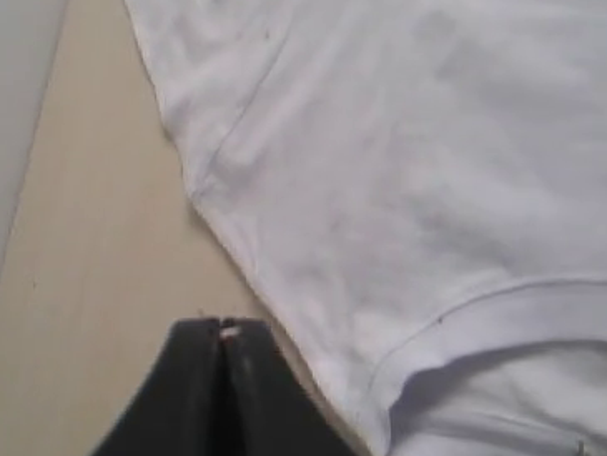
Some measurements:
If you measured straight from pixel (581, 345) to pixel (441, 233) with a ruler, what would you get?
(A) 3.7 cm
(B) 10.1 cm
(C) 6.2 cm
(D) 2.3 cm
(C) 6.2 cm
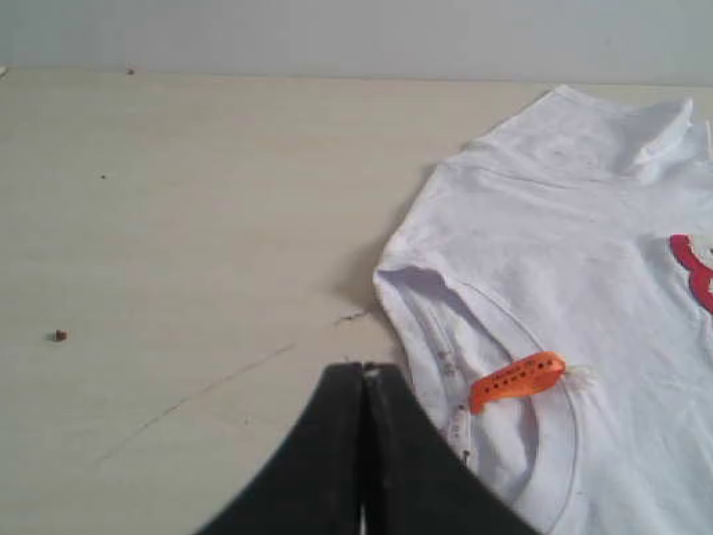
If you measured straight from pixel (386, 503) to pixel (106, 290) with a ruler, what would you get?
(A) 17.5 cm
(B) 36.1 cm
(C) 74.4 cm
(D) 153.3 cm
(B) 36.1 cm
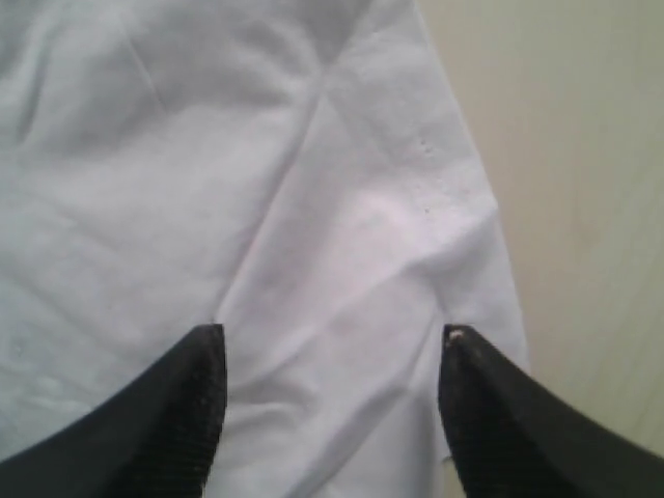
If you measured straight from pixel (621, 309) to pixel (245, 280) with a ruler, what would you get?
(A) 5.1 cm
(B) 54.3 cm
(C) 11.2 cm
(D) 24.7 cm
(C) 11.2 cm
